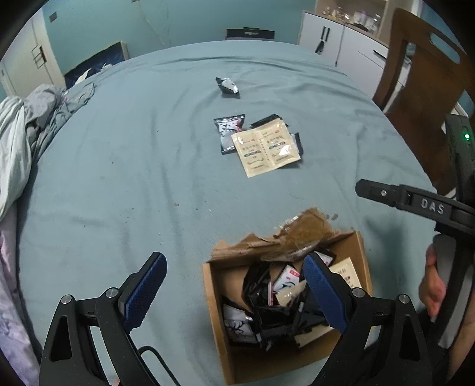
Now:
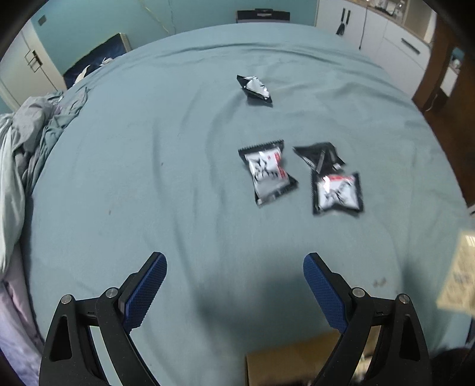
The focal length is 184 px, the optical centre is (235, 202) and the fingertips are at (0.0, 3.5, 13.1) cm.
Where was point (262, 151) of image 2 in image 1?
[229, 120]
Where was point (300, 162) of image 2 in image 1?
[255, 128]
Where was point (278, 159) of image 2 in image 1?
[238, 123]
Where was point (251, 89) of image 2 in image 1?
[224, 85]
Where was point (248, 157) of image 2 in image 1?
[219, 123]
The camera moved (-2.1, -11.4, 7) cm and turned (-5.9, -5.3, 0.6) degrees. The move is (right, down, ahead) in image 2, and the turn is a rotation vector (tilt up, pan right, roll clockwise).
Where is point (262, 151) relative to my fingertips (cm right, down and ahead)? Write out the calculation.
Same point in image 1: (229, 120)
Lens distortion: too large to triangulate
Depth by eye ~ 21.5 cm
Right of the camera ~ 3.2 cm
Down from the camera ~ -6.2 cm
From the fingertips = (right, down, depth) - fingertips = (3.2, -6.2, 21.5) - (0.0, 3.5, 13.1) = (3.2, -9.7, 8.4) cm
Would the fingertips close on that exact spot? no
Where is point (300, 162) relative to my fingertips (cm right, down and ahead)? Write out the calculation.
Same point in image 1: (255, 128)
Lens distortion: small
With the camera's turn undone = (255, 128) rotated by (5.9, 5.3, -0.6) degrees = (273, 103)
Shift in y = 103 - 162 = -59 px
Pixels from centre = 103 - 202 = -99 px
Depth = (focal length * move down - pixels from centre * move ahead) / shift = (184 * (-11.4) - (-99) * 7) / (-59) = (-2097.6 - (-693)) / (-59) = -1404.6 / (-59) = 23.8 cm
Right of the camera ~ 9.0 cm
Down from the camera ~ -5.6 cm
From the fingertips = (right, down, depth) - fingertips = (9.0, -5.6, 23.8) - (0.0, 3.5, 13.1) = (9.0, -9.1, 10.7) cm
Would the fingertips close on that exact spot? no
